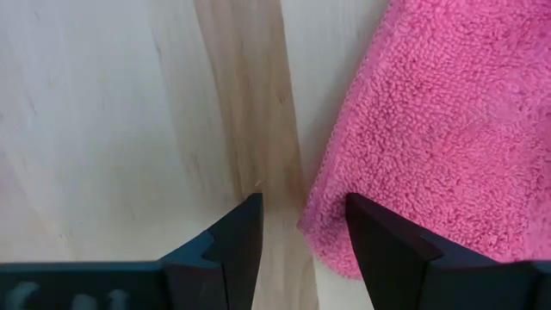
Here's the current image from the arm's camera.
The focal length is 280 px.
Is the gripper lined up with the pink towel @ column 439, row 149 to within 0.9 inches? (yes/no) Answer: no
